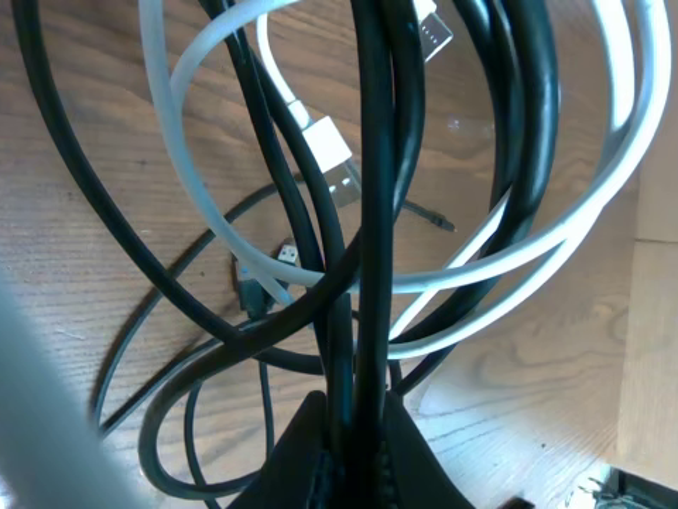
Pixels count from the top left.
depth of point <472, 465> 484mm or so.
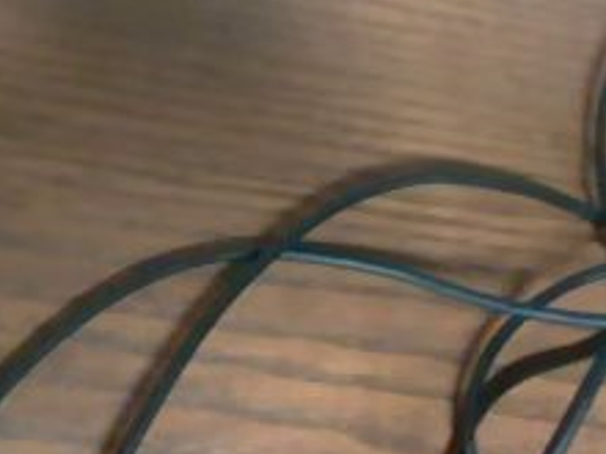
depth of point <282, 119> 280mm or so.
